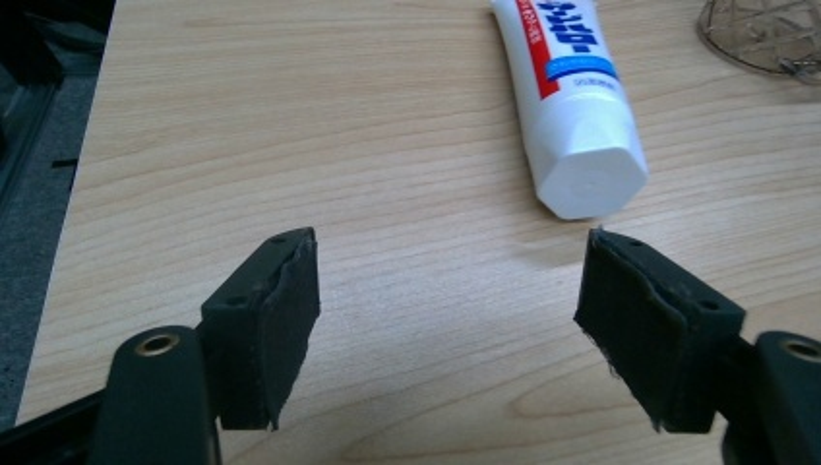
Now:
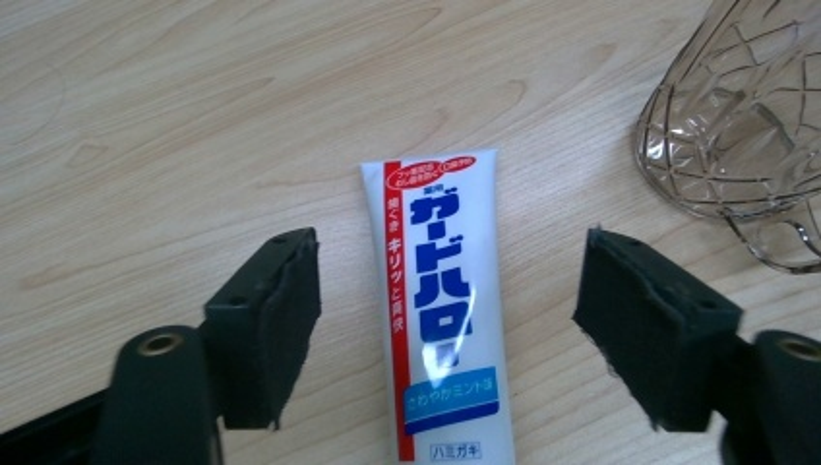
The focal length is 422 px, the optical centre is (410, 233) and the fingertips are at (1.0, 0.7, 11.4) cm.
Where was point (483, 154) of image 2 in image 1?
[585, 3]
